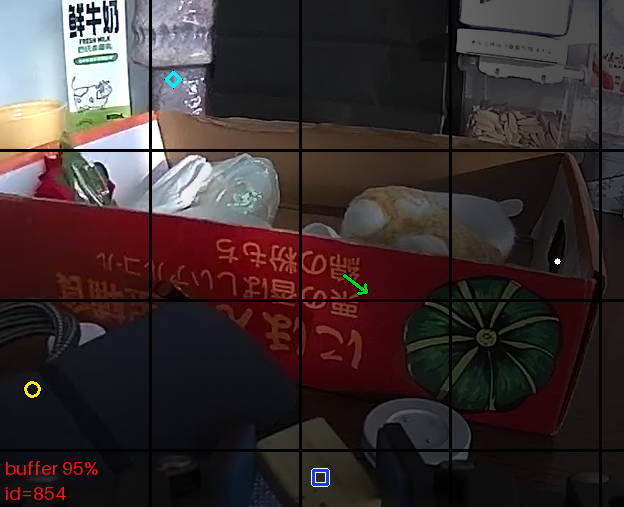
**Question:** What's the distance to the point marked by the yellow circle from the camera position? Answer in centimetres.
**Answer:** around 18 cm

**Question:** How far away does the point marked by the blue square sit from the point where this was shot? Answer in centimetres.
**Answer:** around 13 cm

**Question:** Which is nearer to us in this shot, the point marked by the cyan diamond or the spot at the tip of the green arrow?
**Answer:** the spot at the tip of the green arrow

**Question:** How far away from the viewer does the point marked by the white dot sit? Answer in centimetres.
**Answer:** around 31 cm

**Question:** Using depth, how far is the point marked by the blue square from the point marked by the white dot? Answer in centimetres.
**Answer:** around 23 cm

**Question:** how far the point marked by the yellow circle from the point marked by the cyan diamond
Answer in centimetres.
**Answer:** around 57 cm

